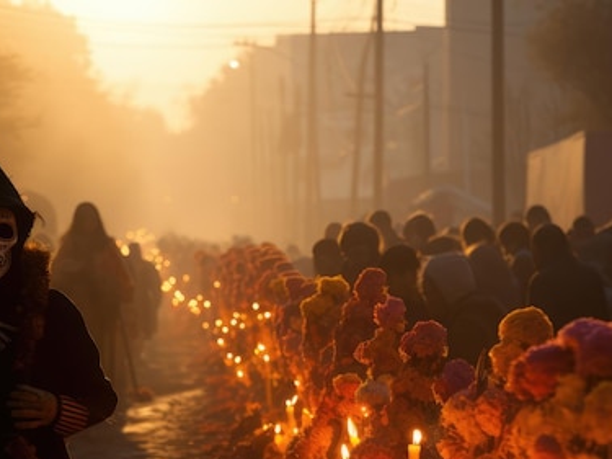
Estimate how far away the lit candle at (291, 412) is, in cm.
1171.9
